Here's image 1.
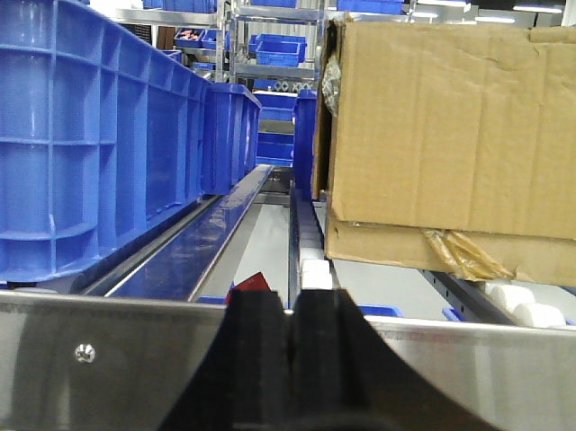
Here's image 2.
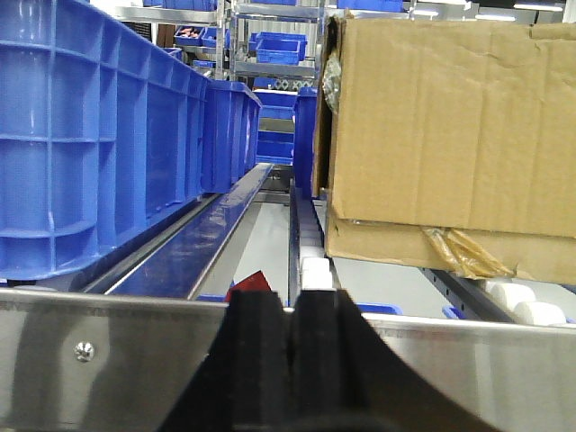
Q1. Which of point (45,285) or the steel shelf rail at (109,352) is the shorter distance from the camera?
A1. steel shelf rail at (109,352)

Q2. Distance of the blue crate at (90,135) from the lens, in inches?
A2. 11.0

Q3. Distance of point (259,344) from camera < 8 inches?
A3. yep

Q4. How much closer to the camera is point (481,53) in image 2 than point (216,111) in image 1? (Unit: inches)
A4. 12.9

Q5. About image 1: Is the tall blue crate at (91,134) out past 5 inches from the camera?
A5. yep

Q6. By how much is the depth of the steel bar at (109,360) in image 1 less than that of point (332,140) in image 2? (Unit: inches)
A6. 6.4

